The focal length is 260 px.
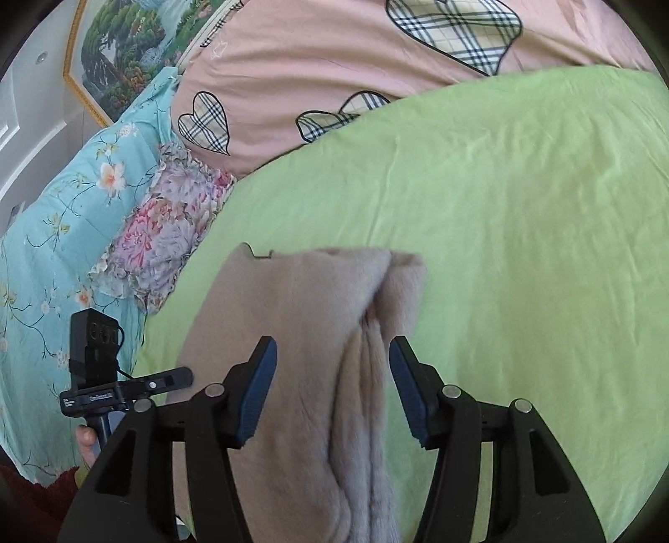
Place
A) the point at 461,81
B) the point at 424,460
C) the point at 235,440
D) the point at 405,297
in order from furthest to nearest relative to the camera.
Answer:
the point at 461,81 → the point at 405,297 → the point at 424,460 → the point at 235,440

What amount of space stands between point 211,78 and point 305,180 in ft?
1.140

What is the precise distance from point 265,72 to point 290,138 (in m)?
0.166

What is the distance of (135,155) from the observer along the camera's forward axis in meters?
0.508

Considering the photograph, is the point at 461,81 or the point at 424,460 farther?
the point at 461,81

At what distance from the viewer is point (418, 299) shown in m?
0.191

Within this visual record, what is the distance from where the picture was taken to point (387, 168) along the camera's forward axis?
0.314 metres

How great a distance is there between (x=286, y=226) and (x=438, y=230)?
0.747ft

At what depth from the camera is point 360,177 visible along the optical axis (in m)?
0.337

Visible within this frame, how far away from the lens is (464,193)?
0.781 feet

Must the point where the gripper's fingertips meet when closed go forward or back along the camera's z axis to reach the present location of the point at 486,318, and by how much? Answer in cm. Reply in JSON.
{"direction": "forward", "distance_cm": 3.8}

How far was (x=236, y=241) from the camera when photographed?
0.459 metres

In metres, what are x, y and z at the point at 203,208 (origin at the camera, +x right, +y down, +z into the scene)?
(-0.348, -0.187, 0.622)

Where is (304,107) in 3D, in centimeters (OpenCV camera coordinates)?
(-5.4, -32.9, 42.1)

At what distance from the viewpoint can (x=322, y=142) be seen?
451 millimetres

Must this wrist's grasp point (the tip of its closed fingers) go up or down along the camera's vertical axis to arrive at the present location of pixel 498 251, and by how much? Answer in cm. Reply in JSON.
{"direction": "up", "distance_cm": 5.8}

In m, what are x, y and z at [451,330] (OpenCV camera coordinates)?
(0.090, 0.040, 0.180)

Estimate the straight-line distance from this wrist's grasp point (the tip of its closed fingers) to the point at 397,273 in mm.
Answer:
93

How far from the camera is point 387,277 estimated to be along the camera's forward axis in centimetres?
19.8

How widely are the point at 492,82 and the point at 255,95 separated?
0.440 meters

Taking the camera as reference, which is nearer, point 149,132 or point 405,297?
point 405,297

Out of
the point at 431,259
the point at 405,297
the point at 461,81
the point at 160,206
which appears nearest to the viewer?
the point at 405,297

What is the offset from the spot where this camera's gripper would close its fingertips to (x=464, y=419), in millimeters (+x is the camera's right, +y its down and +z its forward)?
(38, 6, -68)

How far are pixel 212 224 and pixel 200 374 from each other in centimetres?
50.7

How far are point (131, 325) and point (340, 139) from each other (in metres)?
0.644

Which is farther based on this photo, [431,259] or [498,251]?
[431,259]

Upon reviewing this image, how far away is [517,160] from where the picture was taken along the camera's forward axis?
0.208 meters
